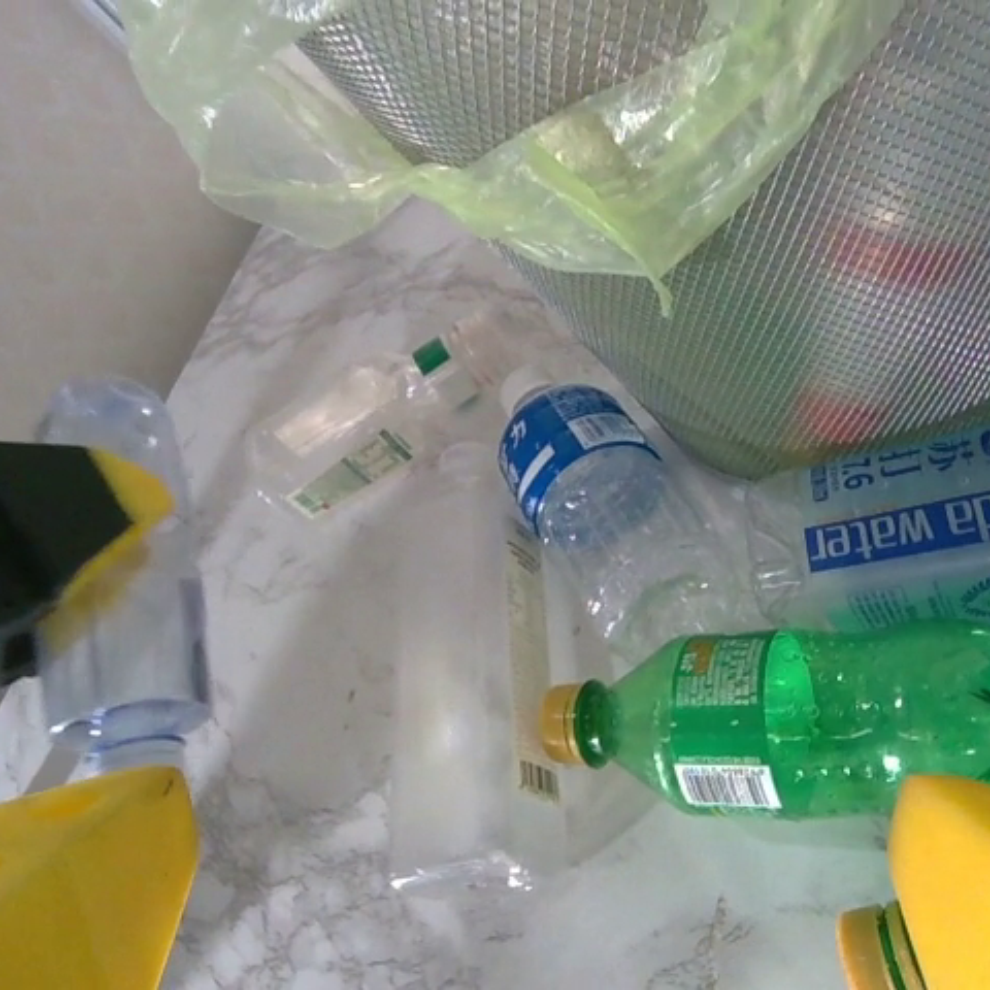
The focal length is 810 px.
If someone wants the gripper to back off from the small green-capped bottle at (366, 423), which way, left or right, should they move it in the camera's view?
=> right
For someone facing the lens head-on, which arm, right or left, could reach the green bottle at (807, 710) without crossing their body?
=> left
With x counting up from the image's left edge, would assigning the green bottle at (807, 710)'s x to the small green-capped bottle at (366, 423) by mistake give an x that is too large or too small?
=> too large
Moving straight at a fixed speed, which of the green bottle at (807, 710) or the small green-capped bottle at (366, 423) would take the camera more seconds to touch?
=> the small green-capped bottle
